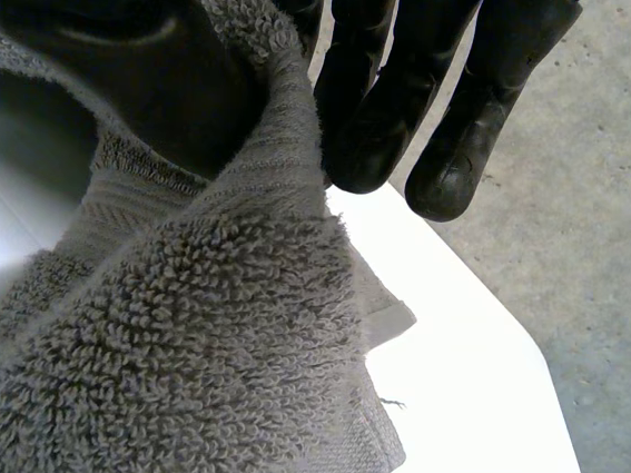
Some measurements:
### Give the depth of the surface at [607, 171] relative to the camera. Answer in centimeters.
It's about 56.8 centimeters away.

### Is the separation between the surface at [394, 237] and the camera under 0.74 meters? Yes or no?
yes

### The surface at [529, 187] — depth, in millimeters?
I'd say 602 millimeters.

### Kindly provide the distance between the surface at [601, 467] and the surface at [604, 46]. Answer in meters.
I'd say 0.599 meters.

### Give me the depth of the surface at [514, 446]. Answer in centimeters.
The surface at [514, 446] sits about 34.7 centimeters away.

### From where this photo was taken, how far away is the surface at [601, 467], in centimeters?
That's 67.1 centimeters.

